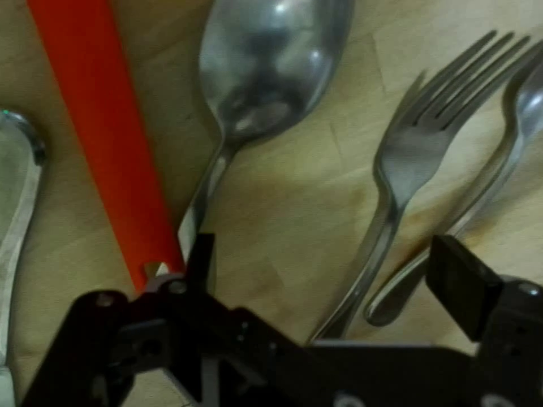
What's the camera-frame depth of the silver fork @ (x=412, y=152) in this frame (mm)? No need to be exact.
160 mm
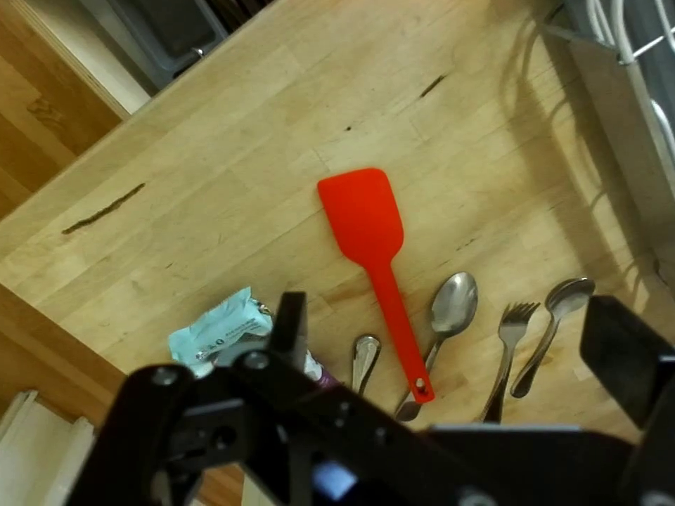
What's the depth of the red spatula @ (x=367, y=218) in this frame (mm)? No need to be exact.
417 mm
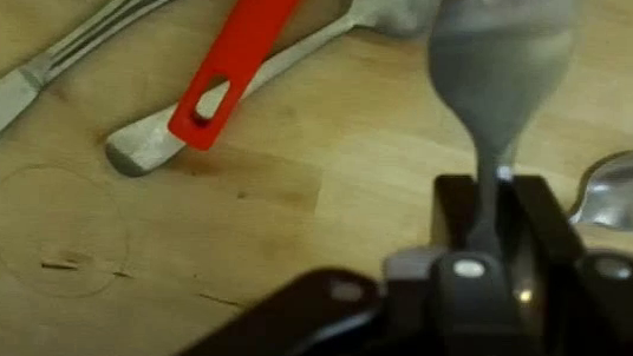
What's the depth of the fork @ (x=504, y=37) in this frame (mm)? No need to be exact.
152 mm
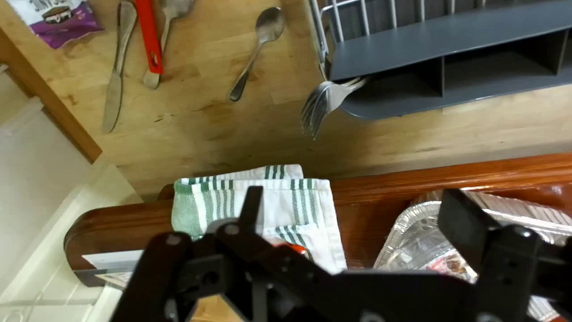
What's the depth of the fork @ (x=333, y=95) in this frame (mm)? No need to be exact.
315 mm
